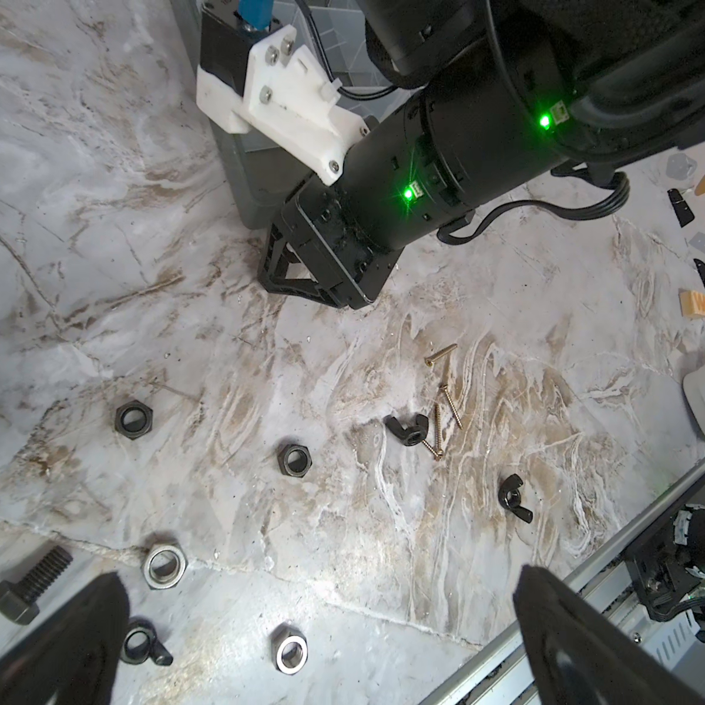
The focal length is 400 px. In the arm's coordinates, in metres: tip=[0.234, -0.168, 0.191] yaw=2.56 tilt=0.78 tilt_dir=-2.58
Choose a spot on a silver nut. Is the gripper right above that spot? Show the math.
Silver nut: pixel (290, 644)
Where the gripper would land: (213, 518)
Error right in the picture ≈ 0.054 m
Error up in the picture ≈ -0.077 m
Picture right, in the arm's axes = (cos(yaw), sin(yaw)) = (cos(2.56), sin(2.56)) = (-0.836, 0.549)
Picture up, in the arm's axes = (-sin(yaw), cos(yaw)) = (-0.549, -0.836)
Move = error right × picture right + error up × picture up = 0.054 × (-0.836, 0.549) + (-0.077) × (-0.549, -0.836) = (-0.003, 0.094) m
Target = tip + move = (0.234, -0.168) + (-0.003, 0.094) = (0.231, -0.074) m
Distance to move = √((-0.003)² + 0.094²) = 0.094 m
Lined up (within 0.02 m)? 0.094 ≥ 0.02, so no
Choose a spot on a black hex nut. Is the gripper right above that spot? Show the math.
Black hex nut: pixel (133, 415)
Where the gripper would land: (213, 518)
Error right in the picture ≈ -0.053 m
Error up in the picture ≈ 0.061 m
Picture right, in the arm's axes = (cos(yaw), sin(yaw)) = (cos(2.56), sin(2.56)) = (-0.836, 0.549)
Picture up, in the arm's axes = (-sin(yaw), cos(yaw)) = (-0.549, -0.836)
Move = error right × picture right + error up × picture up = -0.053 × (-0.836, 0.549) + 0.061 × (-0.549, -0.836) = (0.011, -0.080) m
Target = tip + move = (0.234, -0.168) + (0.011, -0.080) = (0.245, -0.248) m
Distance to move = √(0.011² + (-0.080)²) = 0.081 m
Lined up (within 0.02 m)? 0.081 ≥ 0.02, so no
